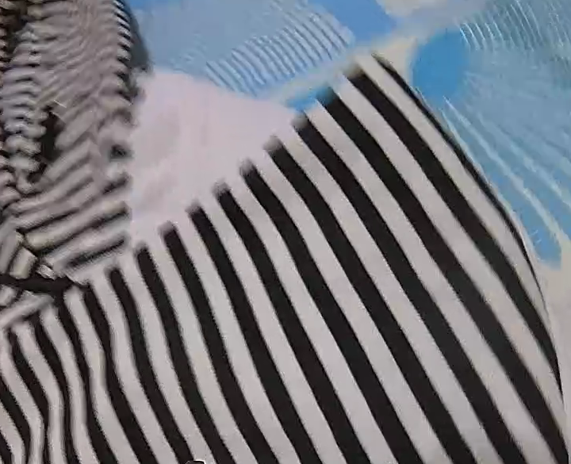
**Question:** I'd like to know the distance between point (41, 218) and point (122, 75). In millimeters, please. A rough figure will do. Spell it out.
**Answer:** ninety-five millimetres

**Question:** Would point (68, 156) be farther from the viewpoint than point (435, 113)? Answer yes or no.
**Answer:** yes

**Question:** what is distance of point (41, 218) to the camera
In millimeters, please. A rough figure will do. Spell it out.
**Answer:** three hundred seventeen millimetres

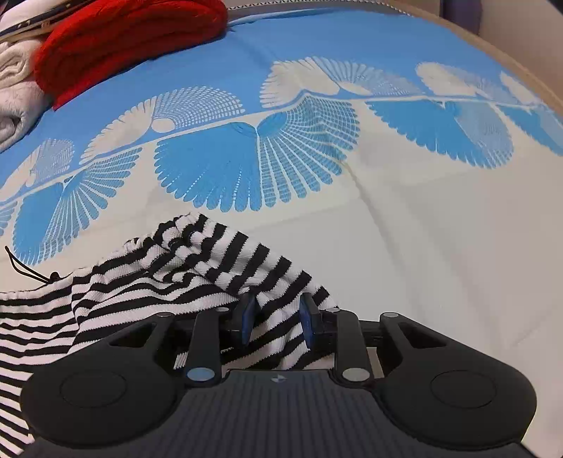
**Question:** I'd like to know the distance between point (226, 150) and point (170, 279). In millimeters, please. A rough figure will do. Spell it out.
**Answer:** one hundred seventy-two millimetres

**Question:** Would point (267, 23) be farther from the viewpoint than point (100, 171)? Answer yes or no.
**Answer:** yes

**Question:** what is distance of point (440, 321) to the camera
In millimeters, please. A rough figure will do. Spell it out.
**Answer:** one hundred sixty-four millimetres

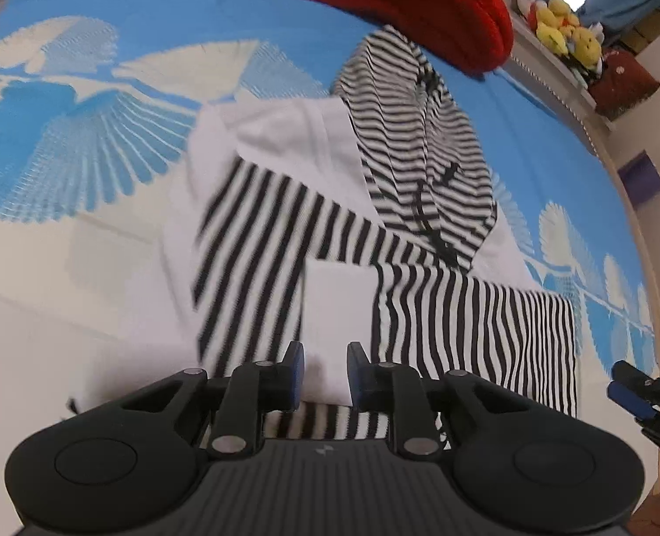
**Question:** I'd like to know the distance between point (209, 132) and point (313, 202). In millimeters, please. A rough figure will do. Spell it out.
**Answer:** one hundred five millimetres

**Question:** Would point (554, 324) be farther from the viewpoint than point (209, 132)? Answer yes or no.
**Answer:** yes

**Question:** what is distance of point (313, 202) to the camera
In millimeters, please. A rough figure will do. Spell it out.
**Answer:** two hundred sixty-nine millimetres

